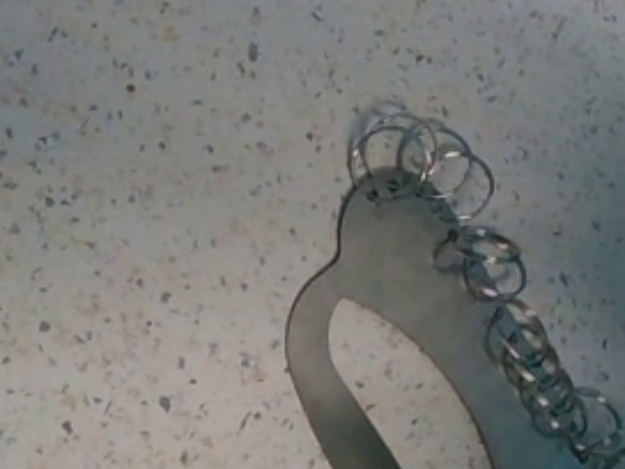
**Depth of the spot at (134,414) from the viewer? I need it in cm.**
22.9

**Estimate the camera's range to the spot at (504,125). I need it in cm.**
31.7

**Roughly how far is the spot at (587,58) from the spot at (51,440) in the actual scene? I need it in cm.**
23.7

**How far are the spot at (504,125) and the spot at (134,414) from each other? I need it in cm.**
16.4

